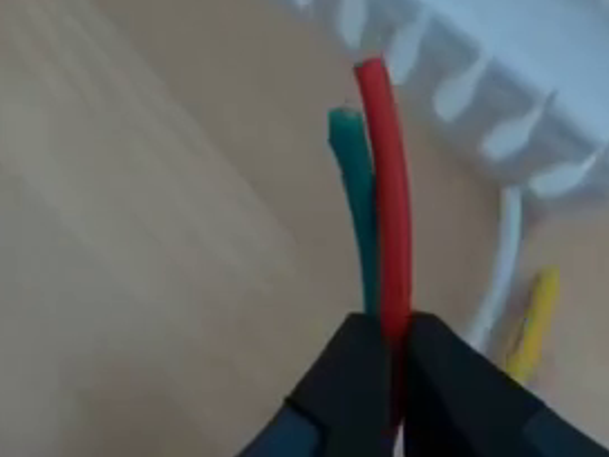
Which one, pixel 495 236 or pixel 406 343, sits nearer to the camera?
pixel 406 343

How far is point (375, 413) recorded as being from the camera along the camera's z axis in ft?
0.24

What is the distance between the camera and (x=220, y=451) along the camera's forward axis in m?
0.17

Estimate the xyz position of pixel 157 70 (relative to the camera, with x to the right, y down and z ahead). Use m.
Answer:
(-0.036, -0.039, 0.180)

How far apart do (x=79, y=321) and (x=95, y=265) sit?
0.044 ft

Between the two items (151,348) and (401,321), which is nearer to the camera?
(401,321)

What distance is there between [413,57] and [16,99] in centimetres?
9.9

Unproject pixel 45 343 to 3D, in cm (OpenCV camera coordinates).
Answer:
(-6.0, 2.7, 17.1)

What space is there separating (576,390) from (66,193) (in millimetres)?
132

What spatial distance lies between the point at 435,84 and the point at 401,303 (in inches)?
3.78

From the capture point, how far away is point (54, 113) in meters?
0.18

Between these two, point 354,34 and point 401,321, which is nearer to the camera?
point 401,321

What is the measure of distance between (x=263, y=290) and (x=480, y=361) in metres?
0.09

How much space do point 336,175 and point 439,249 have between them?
0.102 ft

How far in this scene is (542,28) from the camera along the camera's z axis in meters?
0.19

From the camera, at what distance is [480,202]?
7.14 inches

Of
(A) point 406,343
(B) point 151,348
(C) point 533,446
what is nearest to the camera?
(C) point 533,446

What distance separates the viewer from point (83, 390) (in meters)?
0.17

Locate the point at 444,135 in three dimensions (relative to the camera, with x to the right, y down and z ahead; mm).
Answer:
(35, -23, 183)

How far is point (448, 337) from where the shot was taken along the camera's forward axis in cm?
9.5

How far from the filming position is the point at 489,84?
185mm

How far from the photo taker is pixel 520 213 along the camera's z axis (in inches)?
7.16

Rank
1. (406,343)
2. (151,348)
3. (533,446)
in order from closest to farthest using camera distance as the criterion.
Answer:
(533,446) < (406,343) < (151,348)
